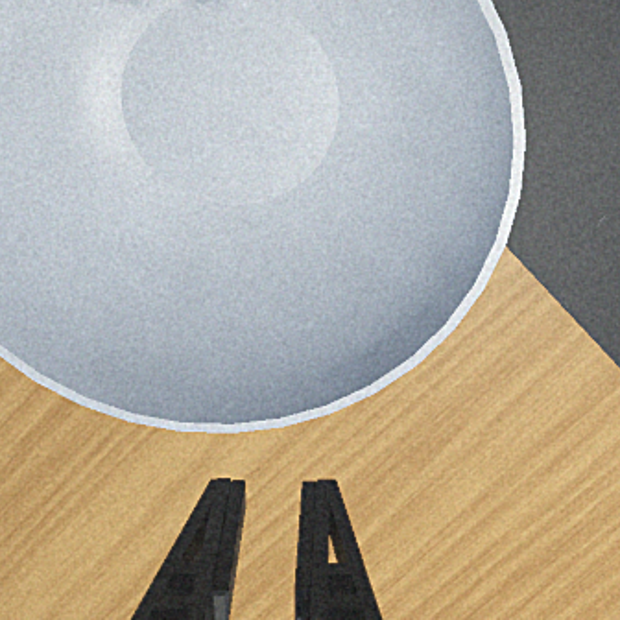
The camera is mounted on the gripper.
Q1. how far do my fingers have to go to hit the bowl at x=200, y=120, each way
Don't use digits.
A1. Left thirty-five millimetres; up fifteen millimetres; forward one hundred sixty-eight millimetres.

Q2. lateral delta fingertips to the spot at x=102, y=119
Don't use digits.
A2. Left sixty-six millimetres.

Q3. How much should the hand move in the plane at right angles to the fingers to point right at the spot at x=567, y=80? Don't use digits.
A3. Right eighty-three millimetres; up twenty-eight millimetres.

Q4. After going 310 millimetres forward, am I still short of the spot at x=567, y=80? (yes/no)
A4. No.

Q5. Compute the distance along the gripper's forward axis from the finger tips to the spot at x=102, y=119. Don't use digits.
A5. One hundred sixty-seven millimetres.

